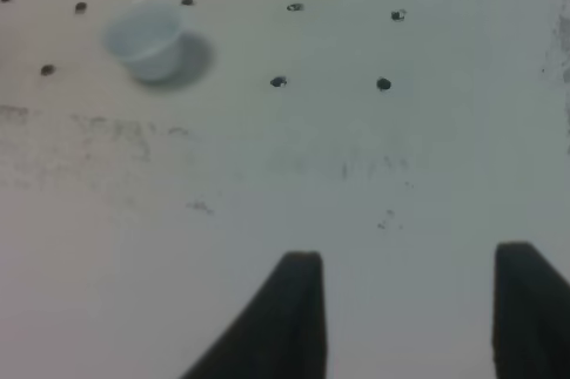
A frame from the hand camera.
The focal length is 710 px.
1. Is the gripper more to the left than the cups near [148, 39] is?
no
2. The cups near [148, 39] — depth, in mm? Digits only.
484
